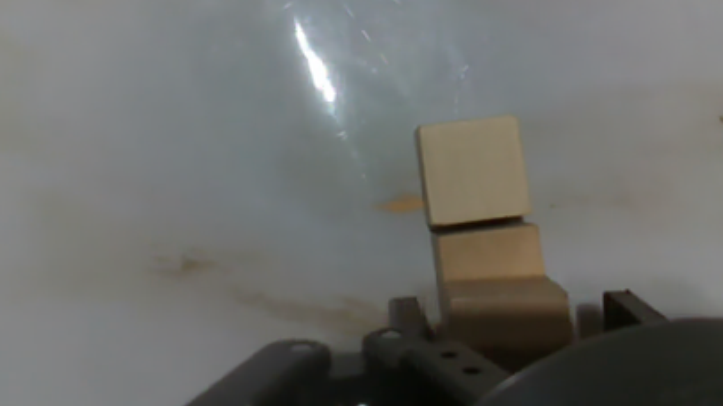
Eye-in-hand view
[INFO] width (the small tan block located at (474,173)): 3 cm
